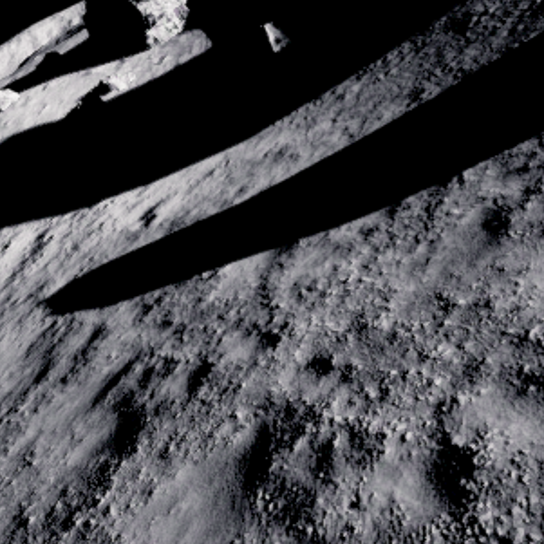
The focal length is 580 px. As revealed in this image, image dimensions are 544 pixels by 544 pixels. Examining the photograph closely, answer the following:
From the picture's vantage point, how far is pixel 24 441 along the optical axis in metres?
8.27

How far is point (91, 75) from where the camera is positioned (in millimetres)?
34846

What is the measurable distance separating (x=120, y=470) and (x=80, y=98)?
30200 millimetres

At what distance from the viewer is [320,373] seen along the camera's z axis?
6.09 metres

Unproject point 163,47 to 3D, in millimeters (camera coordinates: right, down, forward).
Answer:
(-6098, -12502, 34687)

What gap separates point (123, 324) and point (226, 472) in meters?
5.84

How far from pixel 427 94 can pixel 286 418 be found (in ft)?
33.7

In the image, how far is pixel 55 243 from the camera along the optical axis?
1862 cm

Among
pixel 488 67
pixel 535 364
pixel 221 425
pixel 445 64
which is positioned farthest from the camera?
pixel 445 64

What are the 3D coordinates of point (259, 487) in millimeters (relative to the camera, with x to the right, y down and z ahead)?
(-107, 1916, 4938)

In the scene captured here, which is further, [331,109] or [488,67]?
[331,109]

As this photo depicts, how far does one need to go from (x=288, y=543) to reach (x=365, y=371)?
2017mm

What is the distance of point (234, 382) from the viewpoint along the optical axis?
270 inches

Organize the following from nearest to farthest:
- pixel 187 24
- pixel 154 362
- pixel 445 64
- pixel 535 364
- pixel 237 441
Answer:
pixel 535 364
pixel 237 441
pixel 154 362
pixel 445 64
pixel 187 24

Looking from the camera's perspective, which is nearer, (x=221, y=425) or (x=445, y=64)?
(x=221, y=425)

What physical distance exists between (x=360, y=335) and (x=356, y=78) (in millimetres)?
13615

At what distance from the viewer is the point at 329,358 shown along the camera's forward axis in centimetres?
626

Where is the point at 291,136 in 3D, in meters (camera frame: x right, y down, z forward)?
(0.60, -3.77, 17.07)

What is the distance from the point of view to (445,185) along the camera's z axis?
29.4ft

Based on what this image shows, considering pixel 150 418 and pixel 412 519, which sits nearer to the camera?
pixel 412 519

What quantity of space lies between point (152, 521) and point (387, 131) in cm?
1015

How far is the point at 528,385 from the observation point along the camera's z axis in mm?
4394

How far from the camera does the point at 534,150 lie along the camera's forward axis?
8273mm
